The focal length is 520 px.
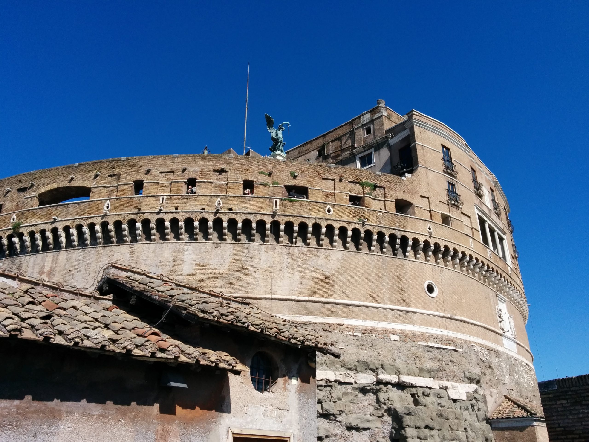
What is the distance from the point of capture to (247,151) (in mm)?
28484

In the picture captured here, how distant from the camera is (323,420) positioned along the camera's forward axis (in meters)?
13.2

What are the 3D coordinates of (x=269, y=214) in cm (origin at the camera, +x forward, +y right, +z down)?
(1614, -76, -21)

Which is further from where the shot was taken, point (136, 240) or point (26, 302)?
point (136, 240)

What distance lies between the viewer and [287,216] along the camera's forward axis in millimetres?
16141

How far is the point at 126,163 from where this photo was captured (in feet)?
57.5

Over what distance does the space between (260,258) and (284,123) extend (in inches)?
372

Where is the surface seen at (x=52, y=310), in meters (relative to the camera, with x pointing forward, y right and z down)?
(6.84, -3.17, 1.17)

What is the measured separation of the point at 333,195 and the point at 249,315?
9229 mm

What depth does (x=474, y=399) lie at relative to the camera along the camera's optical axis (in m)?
16.1

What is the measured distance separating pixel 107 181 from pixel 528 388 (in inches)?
678

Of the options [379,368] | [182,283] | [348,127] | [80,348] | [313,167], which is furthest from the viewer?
[348,127]

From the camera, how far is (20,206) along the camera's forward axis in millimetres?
17875

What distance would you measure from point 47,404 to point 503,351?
1700 cm

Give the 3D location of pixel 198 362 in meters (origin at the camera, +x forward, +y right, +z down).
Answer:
(6.83, -1.25, 1.85)

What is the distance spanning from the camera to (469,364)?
16.6 metres

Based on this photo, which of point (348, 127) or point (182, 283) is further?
point (348, 127)

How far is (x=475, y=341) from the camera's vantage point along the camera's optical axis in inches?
688

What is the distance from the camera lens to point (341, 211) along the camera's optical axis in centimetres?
1669

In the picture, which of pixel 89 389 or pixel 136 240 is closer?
pixel 89 389

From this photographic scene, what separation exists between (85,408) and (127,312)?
7.46 feet

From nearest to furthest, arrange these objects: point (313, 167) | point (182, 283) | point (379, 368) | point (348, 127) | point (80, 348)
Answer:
point (80, 348) → point (182, 283) → point (379, 368) → point (313, 167) → point (348, 127)

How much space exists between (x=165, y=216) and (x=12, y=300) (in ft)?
31.5
